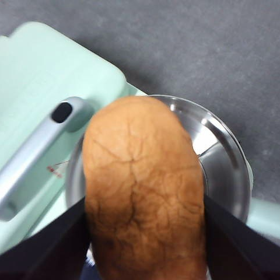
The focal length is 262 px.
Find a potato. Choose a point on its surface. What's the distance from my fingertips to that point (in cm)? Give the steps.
Where the fingertips would meet: at (146, 202), depth ≈ 12.3 cm
Potato: at (142, 186), depth ≈ 9.6 cm
Forward = object depth - fingertip depth = 9.6 - 12.3 = -2.7 cm
Right of the fingertips ≈ -0.1 cm
Down from the fingertips ≈ -1.2 cm
Distance = √(forward² + right² + down²) = √((-2.7)² + (-0.1)² + (-1.2)²) = 3.0 cm
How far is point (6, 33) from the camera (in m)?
0.436
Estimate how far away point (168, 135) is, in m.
0.104
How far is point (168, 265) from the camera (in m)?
0.095
